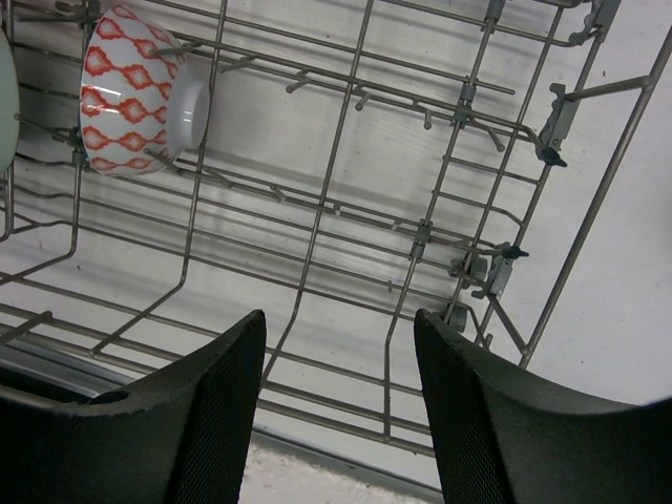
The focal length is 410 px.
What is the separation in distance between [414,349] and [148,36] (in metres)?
0.334

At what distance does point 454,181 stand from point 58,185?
1.224ft

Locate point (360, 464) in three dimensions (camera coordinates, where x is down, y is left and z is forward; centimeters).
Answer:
(22.8, -1.8, 45.4)

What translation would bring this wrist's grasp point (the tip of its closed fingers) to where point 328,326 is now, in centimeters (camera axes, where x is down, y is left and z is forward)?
(4.8, 1.5, 25.9)

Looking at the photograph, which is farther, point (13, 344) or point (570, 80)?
point (13, 344)

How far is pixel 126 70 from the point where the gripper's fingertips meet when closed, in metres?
0.206

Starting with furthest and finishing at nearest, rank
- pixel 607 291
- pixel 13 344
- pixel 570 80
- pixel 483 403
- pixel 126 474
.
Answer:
pixel 13 344 → pixel 607 291 → pixel 570 80 → pixel 483 403 → pixel 126 474

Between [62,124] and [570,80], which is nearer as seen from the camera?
[570,80]

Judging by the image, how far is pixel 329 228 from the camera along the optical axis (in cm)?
37.9

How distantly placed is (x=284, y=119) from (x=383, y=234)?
13.4 centimetres

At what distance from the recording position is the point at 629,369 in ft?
1.283

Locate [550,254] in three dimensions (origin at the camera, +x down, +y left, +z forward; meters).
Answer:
(-0.004, -0.185, 0.368)

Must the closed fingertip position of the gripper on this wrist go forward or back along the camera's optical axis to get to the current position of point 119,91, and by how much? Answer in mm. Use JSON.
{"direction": "forward", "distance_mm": 95}

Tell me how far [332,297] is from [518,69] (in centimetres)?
24.7

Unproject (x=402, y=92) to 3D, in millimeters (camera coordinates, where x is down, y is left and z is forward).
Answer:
(-131, -46, 324)

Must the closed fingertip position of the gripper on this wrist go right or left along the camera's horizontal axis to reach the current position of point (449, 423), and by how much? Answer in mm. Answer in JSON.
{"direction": "right", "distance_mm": 27}

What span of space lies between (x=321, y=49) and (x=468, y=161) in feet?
0.504

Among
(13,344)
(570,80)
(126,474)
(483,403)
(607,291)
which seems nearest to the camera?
(126,474)

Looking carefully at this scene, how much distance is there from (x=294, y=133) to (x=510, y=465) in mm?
334

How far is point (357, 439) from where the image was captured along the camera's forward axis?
0.444 meters

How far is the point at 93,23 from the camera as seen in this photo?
31.9 cm

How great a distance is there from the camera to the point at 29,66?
1.199 ft

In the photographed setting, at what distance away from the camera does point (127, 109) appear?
25.1cm

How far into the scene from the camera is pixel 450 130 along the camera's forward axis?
34.6 centimetres

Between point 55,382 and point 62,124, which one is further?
point 55,382

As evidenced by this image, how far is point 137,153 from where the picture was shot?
0.273m

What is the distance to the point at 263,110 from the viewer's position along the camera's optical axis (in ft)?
1.168
